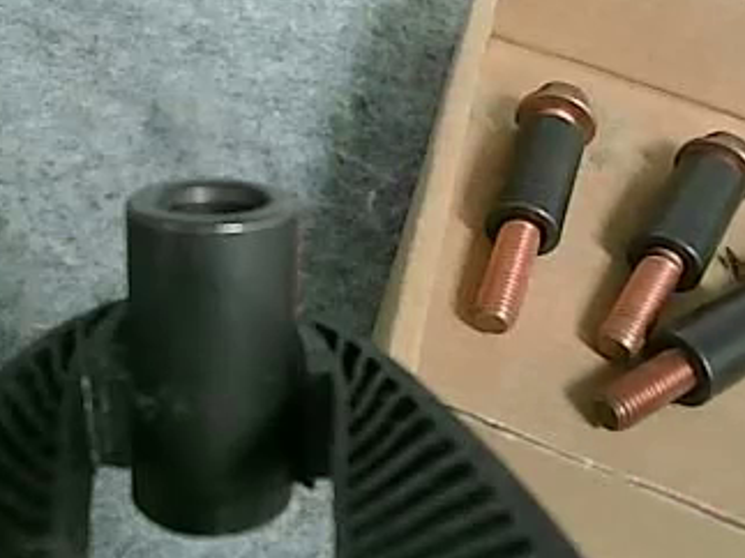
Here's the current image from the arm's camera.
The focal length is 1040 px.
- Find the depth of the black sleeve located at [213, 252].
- 4.2 inches.
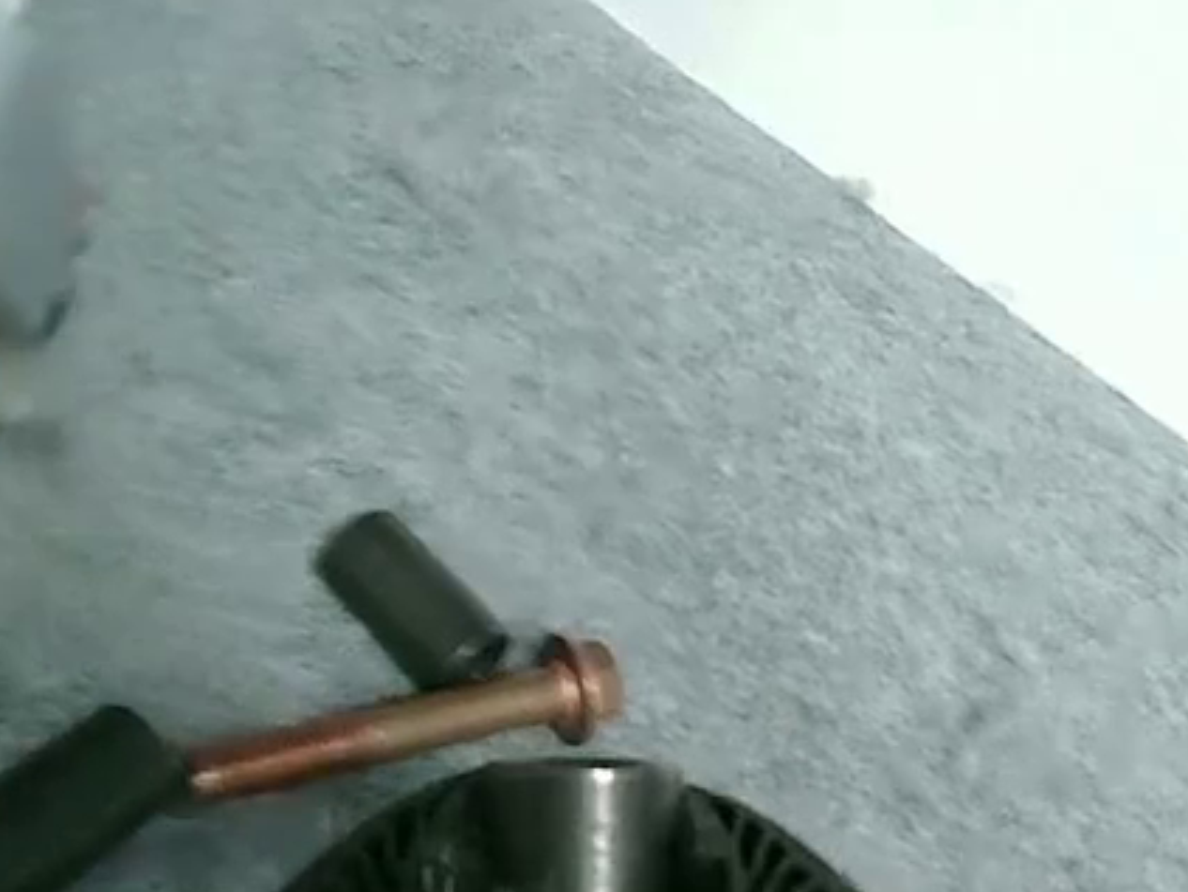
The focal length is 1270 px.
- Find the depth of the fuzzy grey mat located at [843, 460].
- 13.0 inches.
